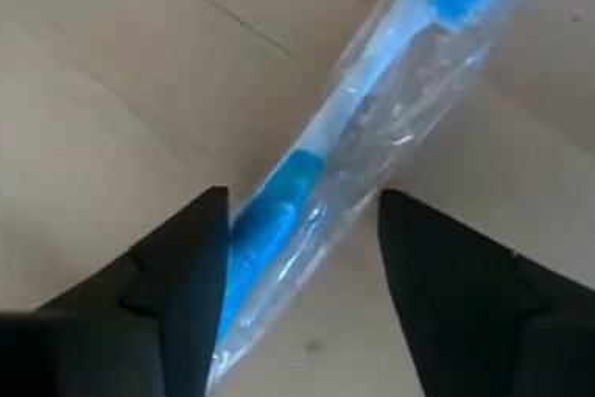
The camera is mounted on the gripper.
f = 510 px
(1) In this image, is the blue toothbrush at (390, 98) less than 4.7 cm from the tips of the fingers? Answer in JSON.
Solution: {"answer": true}
